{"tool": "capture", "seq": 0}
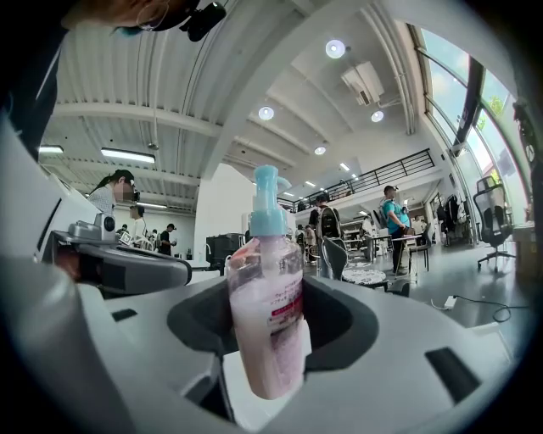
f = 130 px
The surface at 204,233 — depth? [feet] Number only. 8.8
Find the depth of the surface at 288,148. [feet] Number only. 21.7
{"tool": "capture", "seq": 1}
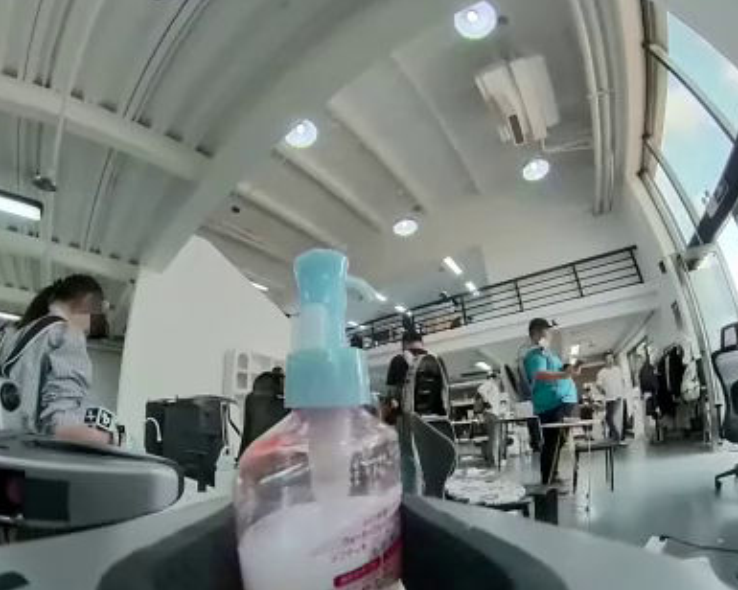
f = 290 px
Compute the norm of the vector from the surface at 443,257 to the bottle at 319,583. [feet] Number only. 24.7
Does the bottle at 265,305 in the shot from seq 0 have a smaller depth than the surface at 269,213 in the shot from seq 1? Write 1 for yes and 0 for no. 1
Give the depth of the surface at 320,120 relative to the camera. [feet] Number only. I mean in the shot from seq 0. 15.6
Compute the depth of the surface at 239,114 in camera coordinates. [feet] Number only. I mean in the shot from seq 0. 4.5
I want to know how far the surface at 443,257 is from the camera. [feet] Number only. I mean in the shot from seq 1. 23.8
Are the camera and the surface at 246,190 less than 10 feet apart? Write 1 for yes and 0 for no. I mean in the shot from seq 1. 0
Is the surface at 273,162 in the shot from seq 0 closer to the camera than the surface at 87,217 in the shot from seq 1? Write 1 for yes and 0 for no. 0
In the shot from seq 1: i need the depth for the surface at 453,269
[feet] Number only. 26.0
